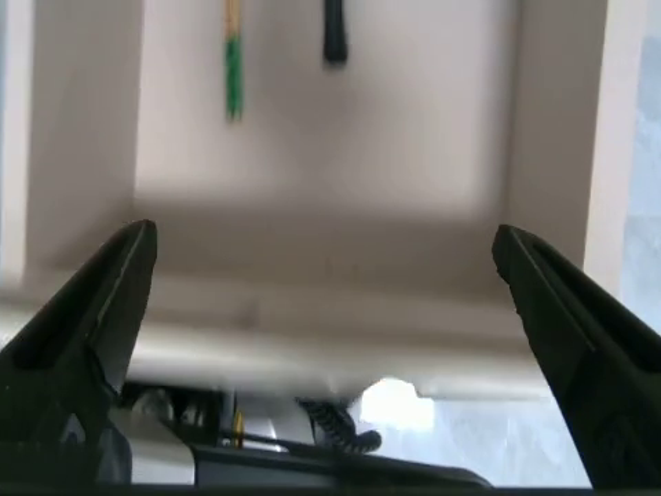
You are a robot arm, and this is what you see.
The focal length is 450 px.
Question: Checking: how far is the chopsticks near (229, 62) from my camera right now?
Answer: approximately 41.0 centimetres

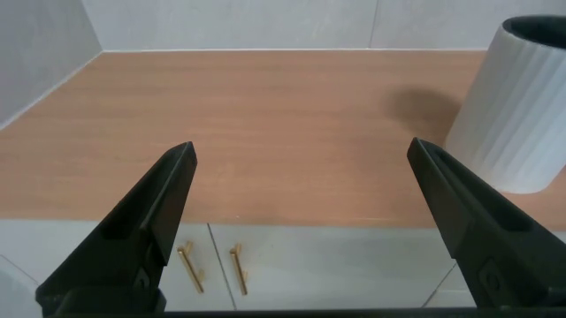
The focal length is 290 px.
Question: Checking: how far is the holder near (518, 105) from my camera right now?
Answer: approximately 33.4 centimetres

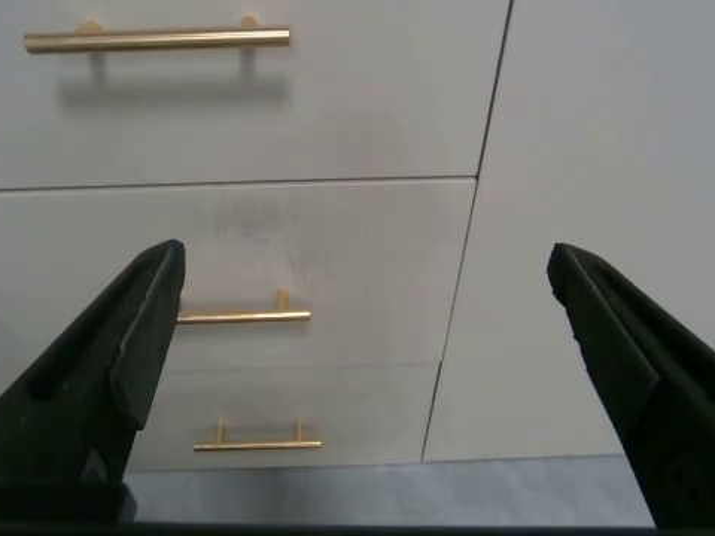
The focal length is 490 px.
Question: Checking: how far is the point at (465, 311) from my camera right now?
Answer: approximately 46.6 centimetres

